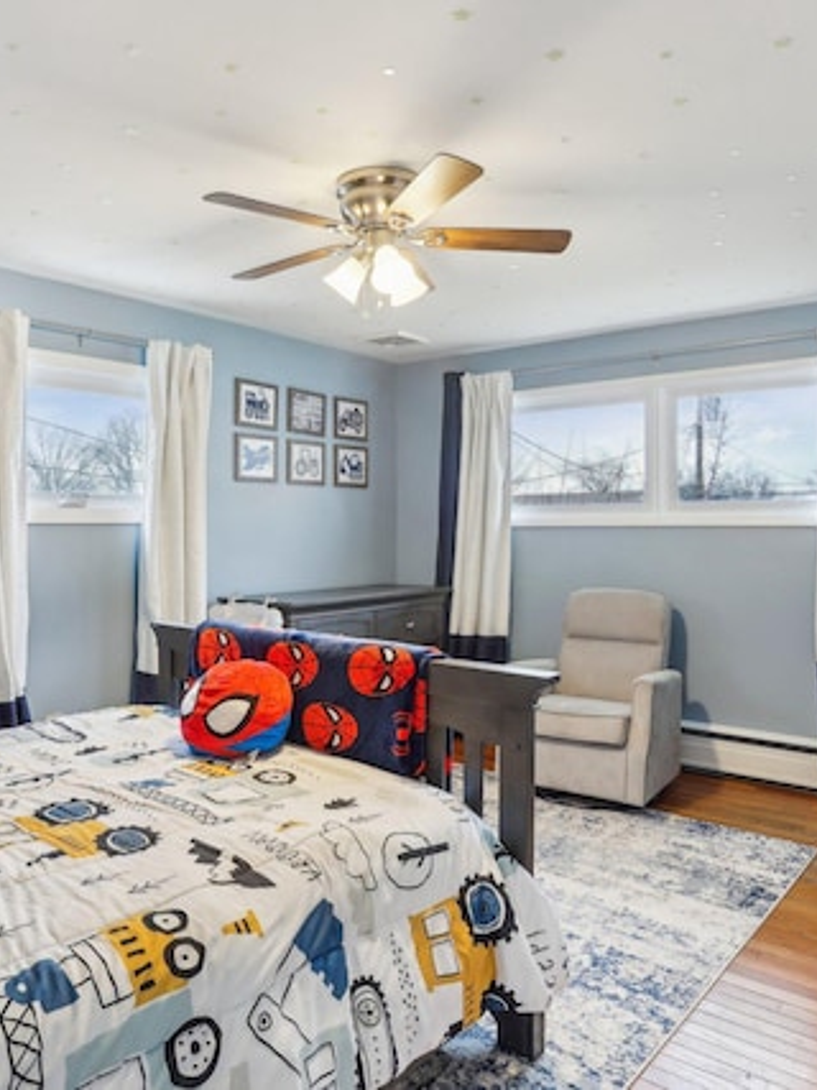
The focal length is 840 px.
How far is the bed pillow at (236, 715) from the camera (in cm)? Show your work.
Edges: (180, 709), (292, 709)
Actual size ~ 30.9 cm
Size in pixels = 292 - 180 = 112 px
Depth = focal length * actual size / size in pixels = 840 * 30.9 / 112 = 231.8 cm
